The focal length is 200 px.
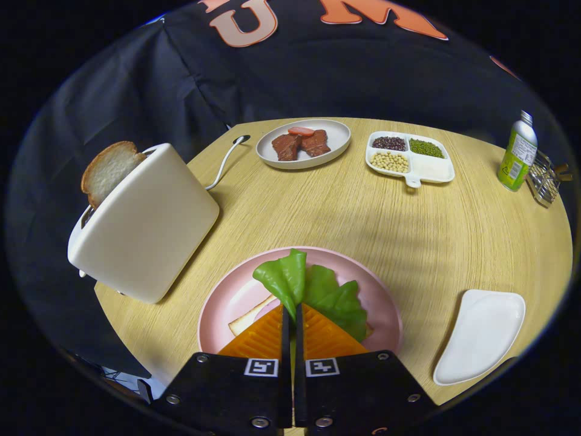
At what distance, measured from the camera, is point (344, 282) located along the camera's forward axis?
0.602 ft

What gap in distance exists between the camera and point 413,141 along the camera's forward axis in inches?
12.58

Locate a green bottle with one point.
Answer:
(517, 154)

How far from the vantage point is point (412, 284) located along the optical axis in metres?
0.175

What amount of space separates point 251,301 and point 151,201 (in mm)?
182

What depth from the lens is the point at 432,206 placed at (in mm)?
230

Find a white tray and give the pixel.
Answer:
(482, 336)

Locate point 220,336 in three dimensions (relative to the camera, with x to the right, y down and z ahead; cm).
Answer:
(-7.9, 15.0, 17.2)

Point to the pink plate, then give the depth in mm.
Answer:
[230, 297], 203 mm

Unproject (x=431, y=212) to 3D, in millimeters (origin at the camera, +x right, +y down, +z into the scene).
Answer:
(195, -11, 225)

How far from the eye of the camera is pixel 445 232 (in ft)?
0.654

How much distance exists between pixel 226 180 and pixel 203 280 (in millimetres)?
253

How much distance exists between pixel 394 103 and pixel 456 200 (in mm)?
446

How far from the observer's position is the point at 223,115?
0.860 metres

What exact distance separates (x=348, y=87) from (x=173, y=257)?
702 mm

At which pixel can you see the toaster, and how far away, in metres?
[146, 224], 0.200 metres

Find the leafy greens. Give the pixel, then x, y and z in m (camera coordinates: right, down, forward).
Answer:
(288, 278), at (-0.002, 0.055, 0.151)

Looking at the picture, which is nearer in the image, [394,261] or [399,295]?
[399,295]

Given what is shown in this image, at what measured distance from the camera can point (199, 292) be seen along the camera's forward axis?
23.9 centimetres

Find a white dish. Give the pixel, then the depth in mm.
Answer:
[302,145], 390 mm

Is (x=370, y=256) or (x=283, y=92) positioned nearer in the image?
(x=370, y=256)

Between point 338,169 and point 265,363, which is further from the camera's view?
point 338,169

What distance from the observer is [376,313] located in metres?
0.152
